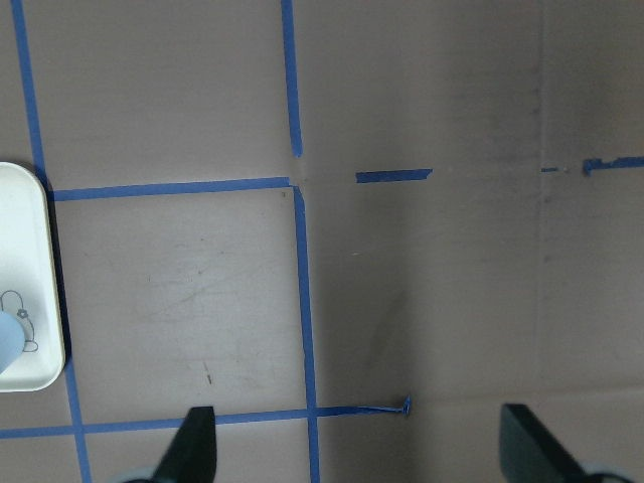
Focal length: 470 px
Question: Sideways distance, fingertips to the pale-blue IKEA cup in centimeters?
Answer: Roughly 31.0 cm left for the pale-blue IKEA cup.

Question: After going 10 cm forward, am I still short of the pale-blue IKEA cup? Yes or no?
Answer: yes

